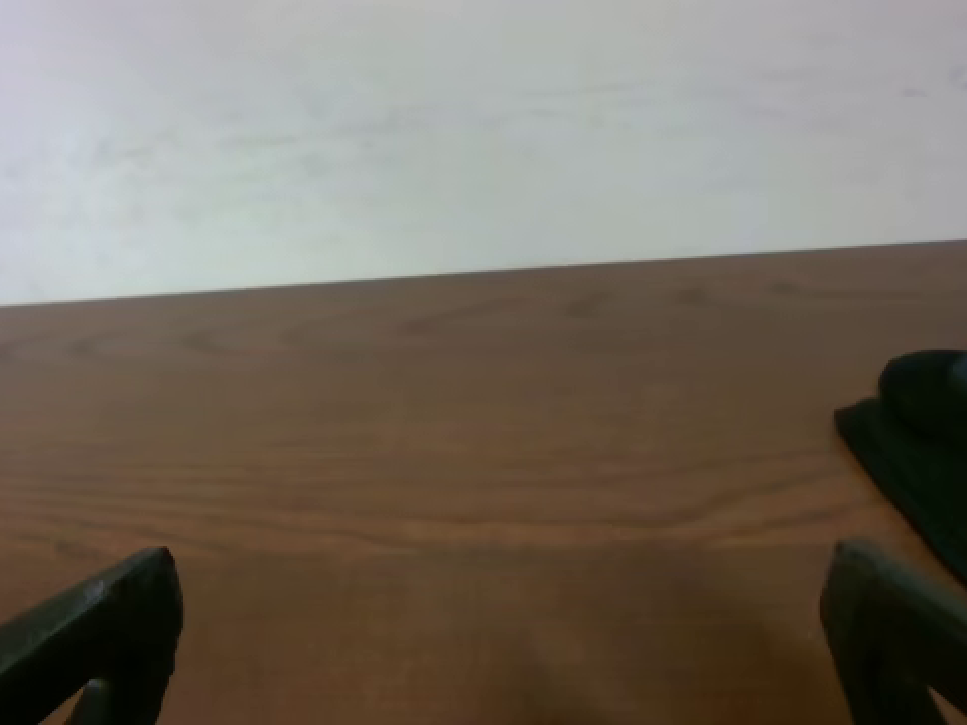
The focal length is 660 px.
[INFO] the black garment at (959, 466) depth along approach from the jaw tips: 19.5 centimetres
